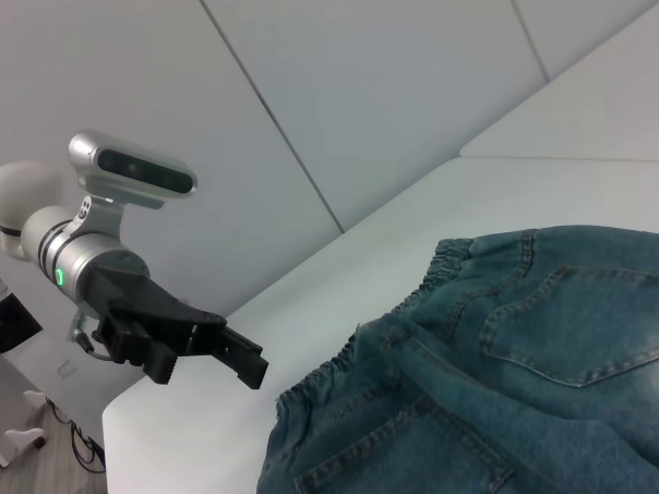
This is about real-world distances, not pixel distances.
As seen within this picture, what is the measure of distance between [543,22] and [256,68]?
1.363ft

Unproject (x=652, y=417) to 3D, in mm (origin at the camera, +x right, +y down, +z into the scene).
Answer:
(169, 89, 348)

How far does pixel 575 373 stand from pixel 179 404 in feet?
1.426

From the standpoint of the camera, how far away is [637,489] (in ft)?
0.973

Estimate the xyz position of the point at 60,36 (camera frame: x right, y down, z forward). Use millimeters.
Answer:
(-286, -224, 712)

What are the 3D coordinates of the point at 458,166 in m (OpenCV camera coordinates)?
(0.170, -0.106, 0.869)

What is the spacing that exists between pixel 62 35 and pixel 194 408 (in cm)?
41.8

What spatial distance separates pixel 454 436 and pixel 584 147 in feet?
1.340

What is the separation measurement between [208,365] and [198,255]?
0.148 m

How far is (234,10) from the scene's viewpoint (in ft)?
2.518

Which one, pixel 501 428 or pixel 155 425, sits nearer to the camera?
pixel 501 428

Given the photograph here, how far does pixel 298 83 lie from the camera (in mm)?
813

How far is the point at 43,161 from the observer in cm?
73.3

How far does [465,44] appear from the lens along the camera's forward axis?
885mm

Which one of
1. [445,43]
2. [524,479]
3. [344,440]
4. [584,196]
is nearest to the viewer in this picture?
[524,479]

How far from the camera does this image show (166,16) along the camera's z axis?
0.743 m

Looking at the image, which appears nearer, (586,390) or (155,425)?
(586,390)

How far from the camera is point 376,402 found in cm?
49.0

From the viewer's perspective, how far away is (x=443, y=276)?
1.877 feet

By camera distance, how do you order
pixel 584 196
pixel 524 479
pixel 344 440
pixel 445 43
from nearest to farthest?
pixel 524 479
pixel 344 440
pixel 584 196
pixel 445 43

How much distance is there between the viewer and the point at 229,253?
32.81 inches

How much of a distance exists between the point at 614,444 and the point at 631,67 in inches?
25.58

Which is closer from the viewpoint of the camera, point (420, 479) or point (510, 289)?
point (420, 479)
